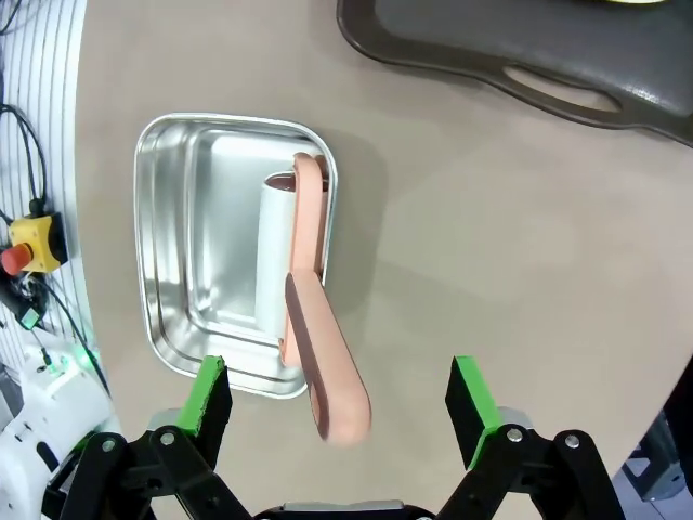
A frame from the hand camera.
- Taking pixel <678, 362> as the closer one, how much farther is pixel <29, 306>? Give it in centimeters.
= 23.4
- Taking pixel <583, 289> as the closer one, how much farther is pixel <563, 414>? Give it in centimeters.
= 4.4
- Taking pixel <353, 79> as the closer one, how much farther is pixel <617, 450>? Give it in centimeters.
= 8.3
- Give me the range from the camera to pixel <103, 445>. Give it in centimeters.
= 8.1
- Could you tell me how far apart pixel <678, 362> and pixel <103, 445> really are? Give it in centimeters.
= 42.4
